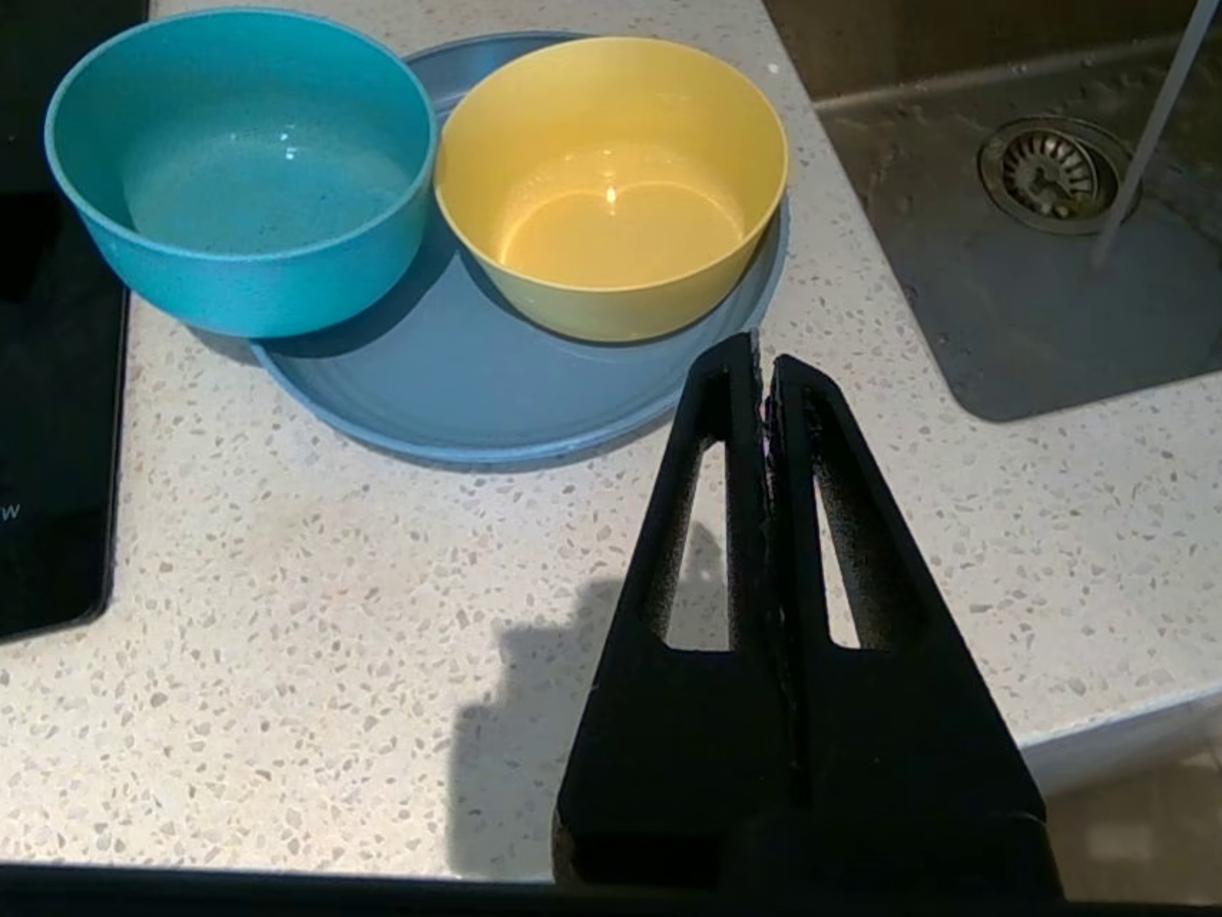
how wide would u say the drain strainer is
0.097 m.

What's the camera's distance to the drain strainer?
0.664 m.

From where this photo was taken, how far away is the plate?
0.323 m.

